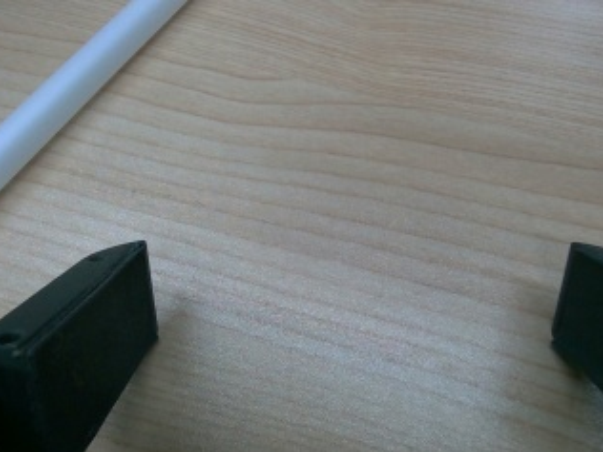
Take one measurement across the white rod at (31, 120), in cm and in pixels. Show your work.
True span ≈ 1.3 cm
Endpoints: (18, 107), (49, 138)
Span in pixels = √((49 - 18)² + (138 - 107)²) = 44 px
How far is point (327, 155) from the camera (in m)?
0.123
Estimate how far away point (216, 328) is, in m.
0.101
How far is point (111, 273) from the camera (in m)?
0.070
